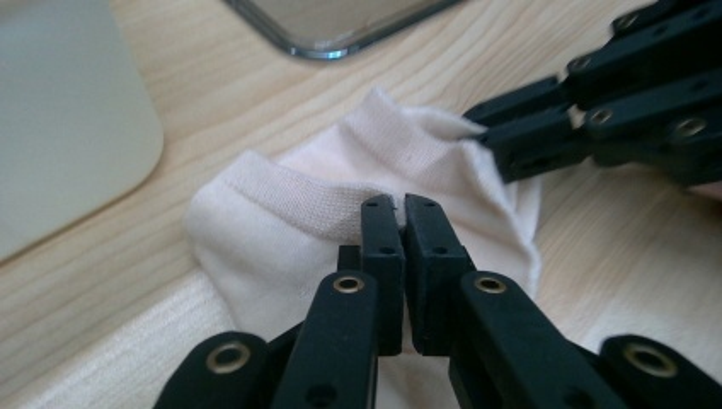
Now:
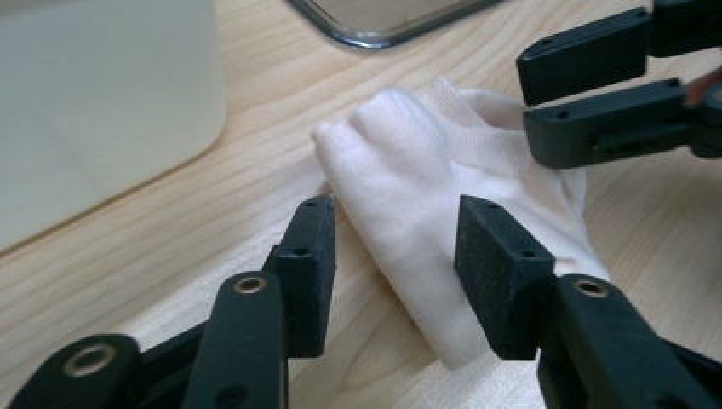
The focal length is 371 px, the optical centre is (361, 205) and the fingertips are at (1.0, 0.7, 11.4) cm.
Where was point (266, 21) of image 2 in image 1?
[216, 37]
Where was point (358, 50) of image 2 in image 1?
[312, 61]
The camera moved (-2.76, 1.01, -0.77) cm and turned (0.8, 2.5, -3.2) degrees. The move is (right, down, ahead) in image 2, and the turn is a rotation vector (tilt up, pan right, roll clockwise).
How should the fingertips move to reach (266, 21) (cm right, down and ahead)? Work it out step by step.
Match in image 1: (216, 37)
Lens distortion: small
Without the rotation = (216, 37) rotated by (-0.8, -2.5, 3.2) degrees = (208, 32)
Shift in x = 208 − 266 = -58 px
Pixels from centre = 208 − 361 = -153 px
Depth = (focal length × move right − pixels from centre × move ahead) ÷ shift = (371 × (-2.76) − (-153) × (-0.77)) ÷ (-58) = (-1023.96 − 117.81) ÷ (-58) = -1141.77 ÷ (-58) = 19.7 cm
Right of the camera = (x − centre x) × depth ÷ focal length = (266 − 361) × 19.7 ÷ 371 = -5.0 cm
Down from the camera = (y − centre y) × depth ÷ focal length = (21 − 205) × 19.7 ÷ 371 = -9.8 cm
From the fingertips = (right, down, depth) − fingertips = (-5.0, -9.8, 19.7) − (1.0, 0.7, 11.4) = (-6.0, -10.5, 8.3) cm
If I closed now, would that point be between the fingertips? no
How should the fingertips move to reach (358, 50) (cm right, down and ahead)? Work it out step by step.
Match in image 1: (312, 61)
Lens distortion: small
Without the rotation = (312, 61) rotated by (-0.8, -2.5, 3.2) degrees = (304, 63)
Shift in x = 304 − 358 = -54 px
Pixels from centre = 304 − 361 = -57 px
Depth = (focal length × move right − pixels from centre × move ahead) ÷ shift = (371 × (-2.76) − (-57) × (-0.77)) ÷ (-54) = (-1023.96 − 43.89) ÷ (-54) = -1067.85 ÷ (-54) = 19.8 cm
Right of the camera = (x − centre x) × depth ÷ focal length = (358 − 361) × 19.8 ÷ 371 = -0.2 cm
Down from the camera = (y − centre y) × depth ÷ focal length = (50 − 205) × 19.8 ÷ 371 = -8.3 cm
From the fingertips = (right, down, depth) − fingertips = (-0.2, -8.3, 19.8) − (1.0, 0.7, 11.4) = (-1.2, -9.0, 8.4) cm
If I closed now, would that point be between the fingertips? no
